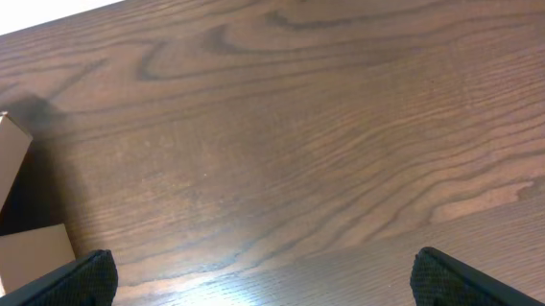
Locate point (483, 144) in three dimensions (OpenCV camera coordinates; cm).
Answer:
(23.8, -1.0, 35.7)

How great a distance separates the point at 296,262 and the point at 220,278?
8.8 centimetres

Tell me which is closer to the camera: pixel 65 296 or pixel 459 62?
pixel 65 296

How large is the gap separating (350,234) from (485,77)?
0.237 m

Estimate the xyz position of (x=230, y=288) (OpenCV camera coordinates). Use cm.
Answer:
(-4.7, 15.2, 34.5)

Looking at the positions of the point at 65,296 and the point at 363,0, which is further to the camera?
the point at 363,0

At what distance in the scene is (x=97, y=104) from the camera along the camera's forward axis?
1.179 ft

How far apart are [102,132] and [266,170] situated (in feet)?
0.647

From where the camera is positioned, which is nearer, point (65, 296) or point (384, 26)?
point (65, 296)

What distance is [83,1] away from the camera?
362mm

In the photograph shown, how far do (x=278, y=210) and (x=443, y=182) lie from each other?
188 mm

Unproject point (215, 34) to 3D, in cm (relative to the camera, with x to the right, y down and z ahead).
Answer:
(-6.7, -14.0, 36.6)

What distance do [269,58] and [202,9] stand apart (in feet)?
0.325

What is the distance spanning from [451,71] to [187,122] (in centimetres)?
30.9

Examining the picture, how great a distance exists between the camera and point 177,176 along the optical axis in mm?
354

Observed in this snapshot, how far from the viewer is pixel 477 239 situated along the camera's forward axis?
349 mm

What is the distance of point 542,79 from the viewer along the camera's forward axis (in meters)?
0.363

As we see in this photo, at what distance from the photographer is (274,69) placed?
0.363 m

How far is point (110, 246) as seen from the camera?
0.348 metres

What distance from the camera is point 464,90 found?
14.25 inches

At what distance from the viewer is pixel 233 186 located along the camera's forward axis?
0.353 m
